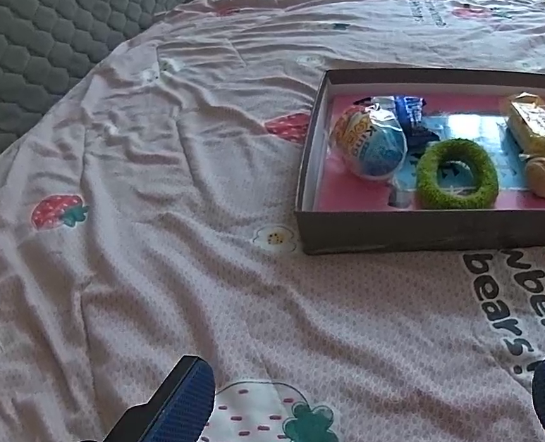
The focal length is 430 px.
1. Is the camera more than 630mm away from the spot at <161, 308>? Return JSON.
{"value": false}
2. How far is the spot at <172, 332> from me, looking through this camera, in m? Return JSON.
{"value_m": 0.256}
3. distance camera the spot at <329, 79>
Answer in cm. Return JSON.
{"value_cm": 44.8}
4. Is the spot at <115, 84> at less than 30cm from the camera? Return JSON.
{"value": false}
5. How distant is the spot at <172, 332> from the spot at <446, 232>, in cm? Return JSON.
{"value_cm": 18.7}
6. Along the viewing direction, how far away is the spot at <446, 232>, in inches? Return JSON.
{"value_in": 10.7}
